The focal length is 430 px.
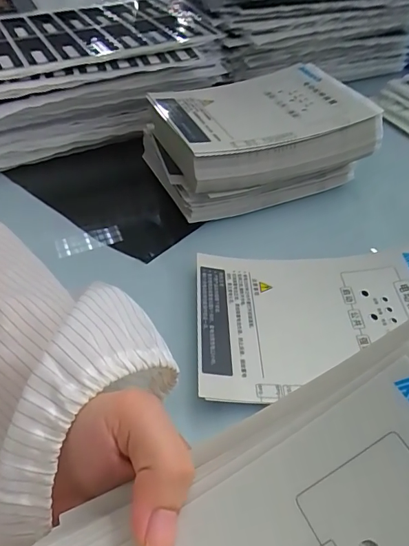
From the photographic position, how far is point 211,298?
0.317 m

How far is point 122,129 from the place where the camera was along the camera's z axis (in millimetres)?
486

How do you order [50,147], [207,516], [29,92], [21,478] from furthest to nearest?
1. [50,147]
2. [29,92]
3. [21,478]
4. [207,516]

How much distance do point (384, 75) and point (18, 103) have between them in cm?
51.3

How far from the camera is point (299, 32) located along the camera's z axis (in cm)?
51.5

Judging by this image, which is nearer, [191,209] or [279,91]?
[191,209]

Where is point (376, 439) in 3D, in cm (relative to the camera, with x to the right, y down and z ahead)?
(6.0, 5.8, 14.9)

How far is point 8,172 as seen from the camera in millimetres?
461

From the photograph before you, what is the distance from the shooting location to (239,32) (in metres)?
0.500

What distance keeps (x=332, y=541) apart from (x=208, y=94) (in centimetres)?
41.4

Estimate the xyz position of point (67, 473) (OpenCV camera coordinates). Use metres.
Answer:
(-0.057, 0.083, 0.178)

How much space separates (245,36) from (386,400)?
0.476 meters

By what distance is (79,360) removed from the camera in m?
0.199

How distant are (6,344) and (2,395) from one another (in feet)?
0.088

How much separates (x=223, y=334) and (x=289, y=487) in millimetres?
145

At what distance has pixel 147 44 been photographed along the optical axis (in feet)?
1.497

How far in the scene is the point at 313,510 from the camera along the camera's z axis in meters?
0.148

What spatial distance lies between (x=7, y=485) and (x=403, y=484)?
0.156 meters

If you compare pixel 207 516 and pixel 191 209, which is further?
pixel 191 209

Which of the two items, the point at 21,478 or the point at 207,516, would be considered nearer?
the point at 207,516

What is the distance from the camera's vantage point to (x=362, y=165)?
61.2 cm

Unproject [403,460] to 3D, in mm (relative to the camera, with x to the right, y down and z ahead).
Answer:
(66, 62, 143)

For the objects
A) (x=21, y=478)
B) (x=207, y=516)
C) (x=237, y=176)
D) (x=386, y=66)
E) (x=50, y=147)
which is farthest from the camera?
(x=386, y=66)
